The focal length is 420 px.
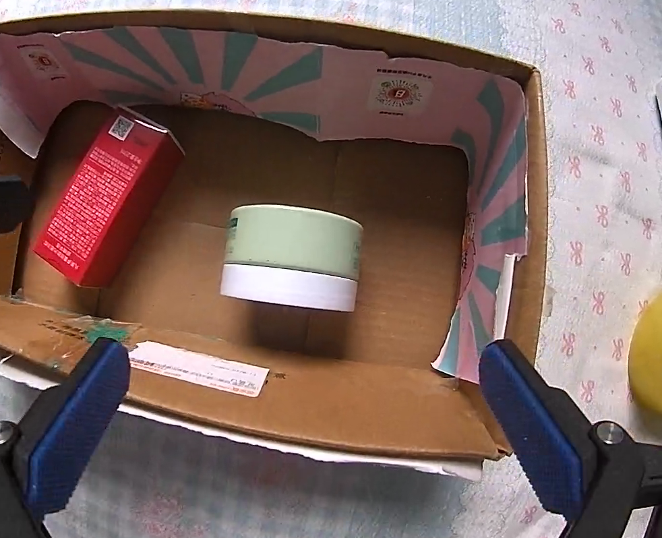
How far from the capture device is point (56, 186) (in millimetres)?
239

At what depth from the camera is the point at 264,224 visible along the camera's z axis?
0.183 m

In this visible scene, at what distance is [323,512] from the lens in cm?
22.5

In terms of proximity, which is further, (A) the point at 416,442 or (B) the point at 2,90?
(B) the point at 2,90

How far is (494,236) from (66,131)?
285 mm

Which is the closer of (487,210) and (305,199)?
(487,210)

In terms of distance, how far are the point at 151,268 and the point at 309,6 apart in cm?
21.2

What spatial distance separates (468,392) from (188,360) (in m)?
0.133

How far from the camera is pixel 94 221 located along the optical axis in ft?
0.657

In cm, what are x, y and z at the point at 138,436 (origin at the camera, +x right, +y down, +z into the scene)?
(-12.0, 11.0, 23.0)

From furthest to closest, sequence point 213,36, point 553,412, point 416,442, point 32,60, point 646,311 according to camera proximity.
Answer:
point 646,311, point 32,60, point 213,36, point 416,442, point 553,412

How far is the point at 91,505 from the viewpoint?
22.1cm

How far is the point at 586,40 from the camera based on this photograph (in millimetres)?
250

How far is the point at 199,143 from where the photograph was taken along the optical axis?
24.2cm

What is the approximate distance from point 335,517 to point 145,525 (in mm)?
127

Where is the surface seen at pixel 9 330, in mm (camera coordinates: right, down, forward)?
(-152, 34, 154)

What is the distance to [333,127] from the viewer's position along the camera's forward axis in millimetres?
224

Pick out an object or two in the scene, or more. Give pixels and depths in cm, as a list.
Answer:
- red carton (103, 203): 20.1 cm
- open cardboard box (302, 412): 15.6 cm
